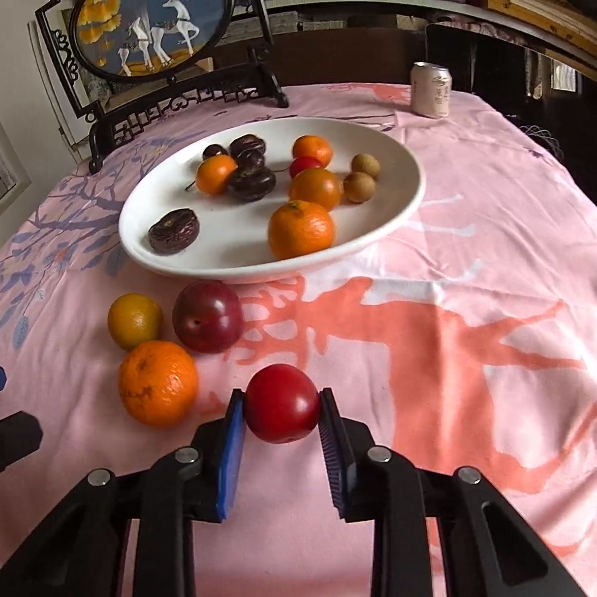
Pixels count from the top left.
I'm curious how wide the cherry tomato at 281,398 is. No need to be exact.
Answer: 1 inch
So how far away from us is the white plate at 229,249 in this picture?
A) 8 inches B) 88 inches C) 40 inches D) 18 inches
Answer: A)
